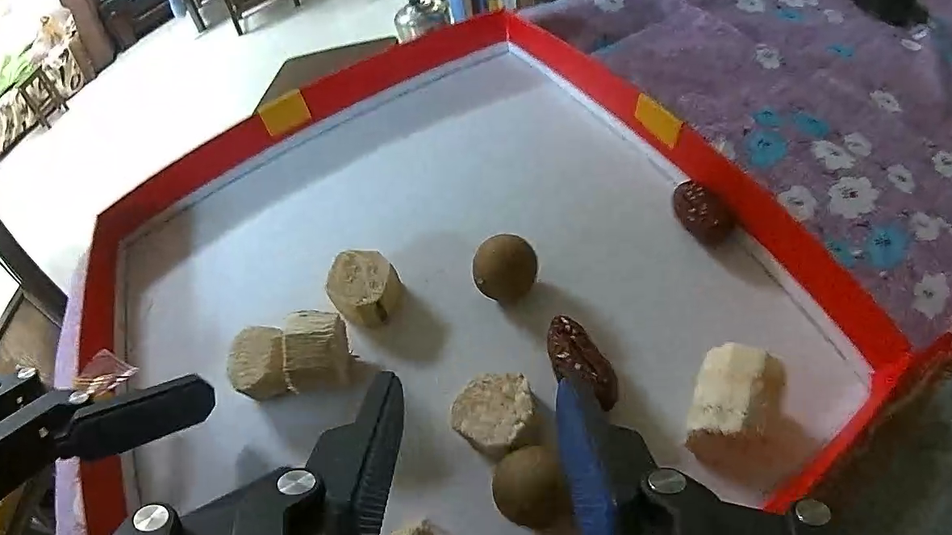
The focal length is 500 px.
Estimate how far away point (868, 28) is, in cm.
25.3
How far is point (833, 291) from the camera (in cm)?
13.3
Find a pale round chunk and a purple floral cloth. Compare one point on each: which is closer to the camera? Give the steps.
Pale round chunk: at (496, 415), depth ≈ 13.3 cm
Purple floral cloth: at (872, 127), depth ≈ 19.4 cm
Compare the depths: 13.3 < 19.4
Answer: pale round chunk
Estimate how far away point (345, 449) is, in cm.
8.8
